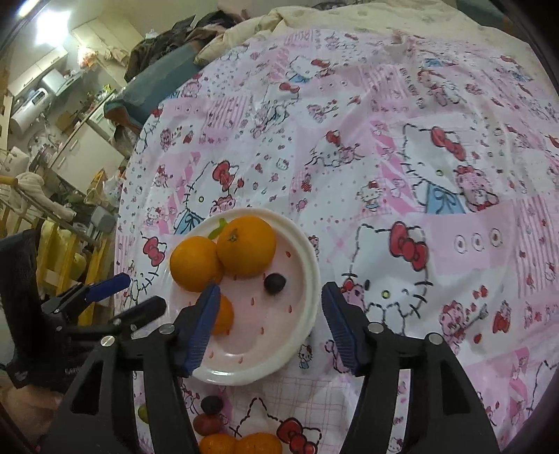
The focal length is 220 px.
Moving the orange at x=247, y=240 over to the pink cartoon-print cloth at x=412, y=155 requires a horizontal shift in the frame to the right.
direction to move the pink plate at x=270, y=328 to reach the pink cartoon-print cloth at x=412, y=155, left or right: right
Vertical direction in the photo, the pink plate at x=270, y=328 to the orange at x=247, y=240: up.
The way the pink cartoon-print cloth at x=412, y=155 must go, vertically in the frame, to land at the pink plate at x=270, y=328 is down.
